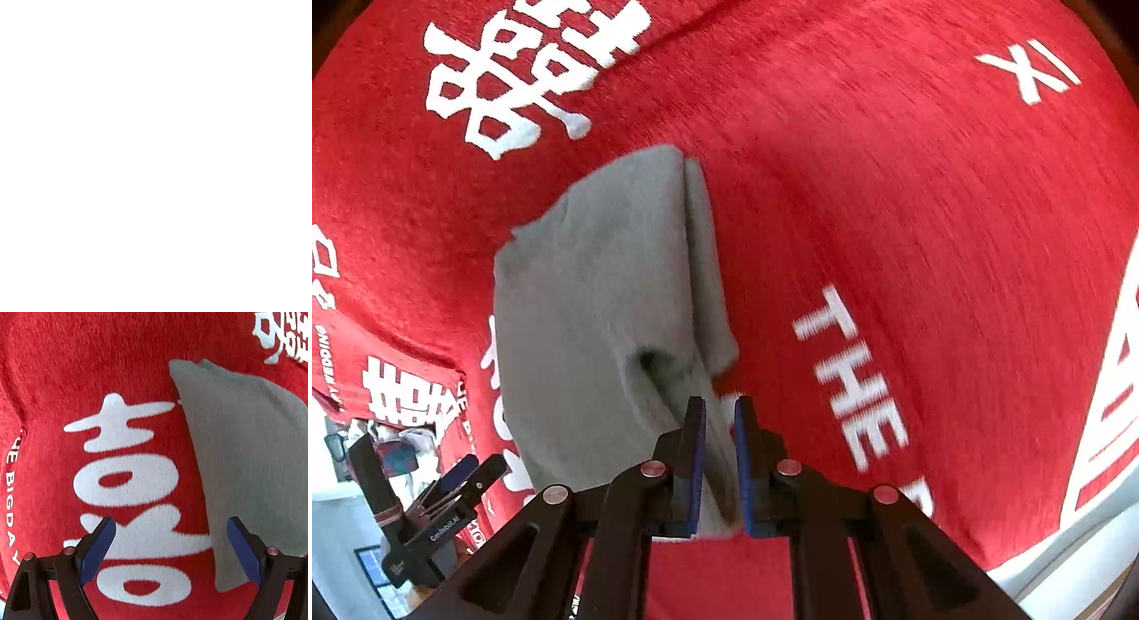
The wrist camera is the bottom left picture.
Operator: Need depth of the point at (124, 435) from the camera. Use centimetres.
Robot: 19.8 cm
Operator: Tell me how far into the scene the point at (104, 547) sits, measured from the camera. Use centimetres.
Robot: 9.3 cm
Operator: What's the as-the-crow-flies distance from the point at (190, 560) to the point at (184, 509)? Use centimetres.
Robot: 5.9 cm
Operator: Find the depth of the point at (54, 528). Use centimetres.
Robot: 17.5 cm
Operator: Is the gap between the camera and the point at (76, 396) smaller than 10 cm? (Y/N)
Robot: N
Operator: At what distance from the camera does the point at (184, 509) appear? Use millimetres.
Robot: 164 mm
